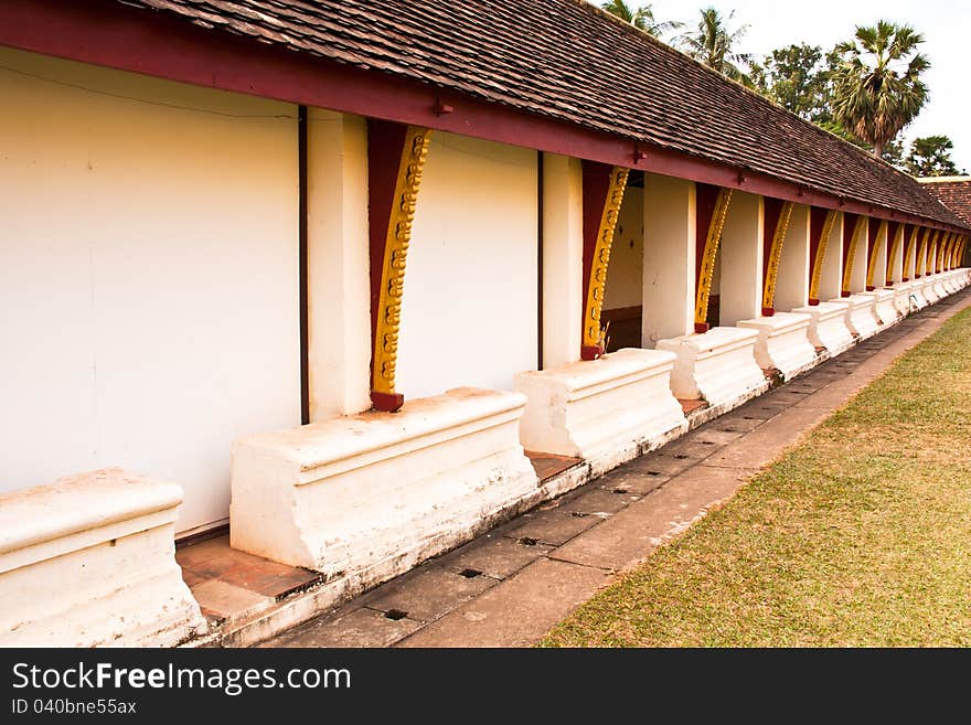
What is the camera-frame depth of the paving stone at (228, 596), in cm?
403.5
